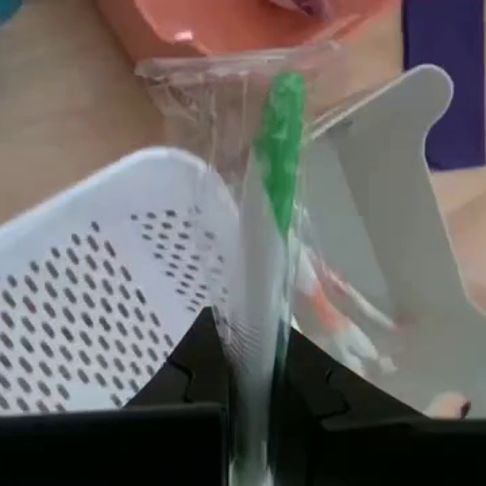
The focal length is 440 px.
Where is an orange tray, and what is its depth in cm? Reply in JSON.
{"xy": [232, 19], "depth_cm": 22.9}
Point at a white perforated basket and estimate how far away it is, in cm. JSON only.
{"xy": [35, 328], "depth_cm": 18.9}
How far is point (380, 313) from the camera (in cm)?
30.3
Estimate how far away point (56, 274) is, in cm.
19.1
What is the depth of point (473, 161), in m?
0.353
